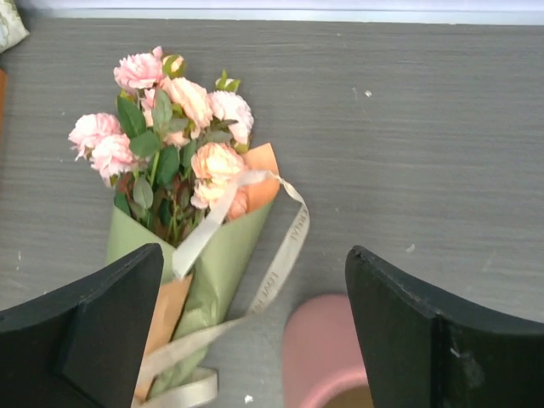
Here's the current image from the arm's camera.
**Question:** side-to-side offset of the salmon-pink vase from fingertips
**Answer:** Right 4.0 centimetres.

